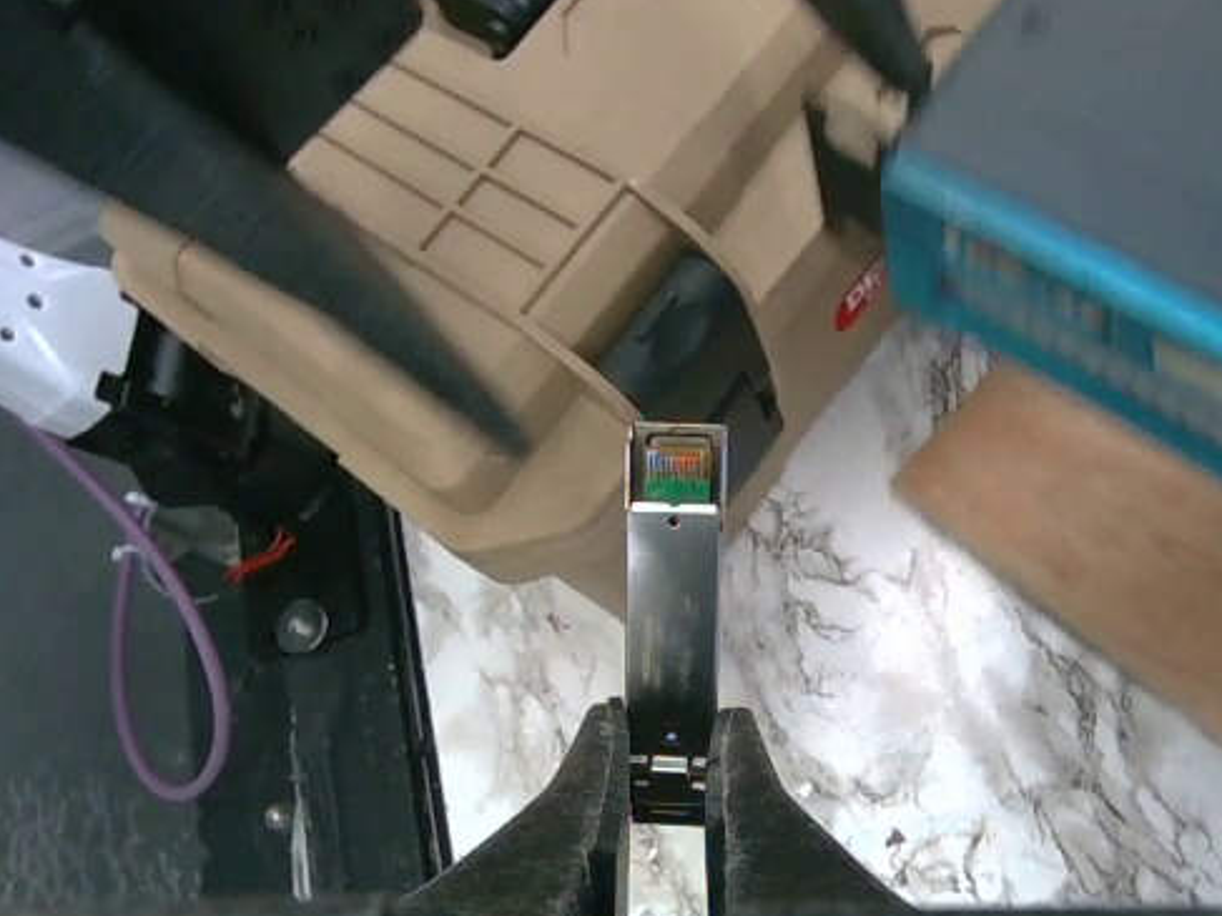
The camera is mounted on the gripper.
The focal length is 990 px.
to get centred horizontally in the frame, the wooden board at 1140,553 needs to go left.
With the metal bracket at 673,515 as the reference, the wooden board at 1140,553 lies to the right in the picture.
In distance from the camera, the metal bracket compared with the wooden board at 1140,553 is closer.
